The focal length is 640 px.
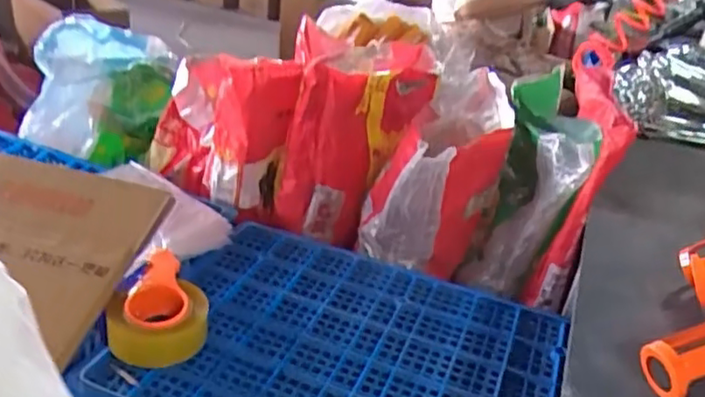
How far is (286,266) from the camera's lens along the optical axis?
106.2 cm

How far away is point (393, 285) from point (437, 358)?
0.173 m

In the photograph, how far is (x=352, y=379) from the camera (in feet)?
2.816

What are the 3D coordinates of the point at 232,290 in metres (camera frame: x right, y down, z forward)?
(-0.187, 0.144, 1.003)

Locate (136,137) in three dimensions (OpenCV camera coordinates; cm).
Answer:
(-48.2, -13.6, 144.0)

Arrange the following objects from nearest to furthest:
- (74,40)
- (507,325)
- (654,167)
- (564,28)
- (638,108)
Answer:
(507,325) → (654,167) → (638,108) → (74,40) → (564,28)

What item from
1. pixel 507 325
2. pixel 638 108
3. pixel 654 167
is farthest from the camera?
pixel 638 108

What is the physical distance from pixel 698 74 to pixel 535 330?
3.026ft

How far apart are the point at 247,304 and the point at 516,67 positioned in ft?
4.797

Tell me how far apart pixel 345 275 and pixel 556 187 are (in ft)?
1.195

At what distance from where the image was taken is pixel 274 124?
50.51 inches

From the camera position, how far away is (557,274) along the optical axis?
99.7 cm

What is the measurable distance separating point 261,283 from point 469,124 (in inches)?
20.24

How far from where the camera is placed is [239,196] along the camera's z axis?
1.219 m

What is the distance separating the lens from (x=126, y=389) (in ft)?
2.604

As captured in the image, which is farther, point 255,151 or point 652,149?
point 255,151

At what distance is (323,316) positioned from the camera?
3.168 ft

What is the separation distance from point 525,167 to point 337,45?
1.587 feet

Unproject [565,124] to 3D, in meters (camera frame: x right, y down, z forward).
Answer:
(0.348, -0.121, 1.054)

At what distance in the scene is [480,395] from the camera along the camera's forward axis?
2.806 ft

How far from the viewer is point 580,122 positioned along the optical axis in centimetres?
102.0

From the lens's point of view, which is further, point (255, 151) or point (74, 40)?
point (74, 40)
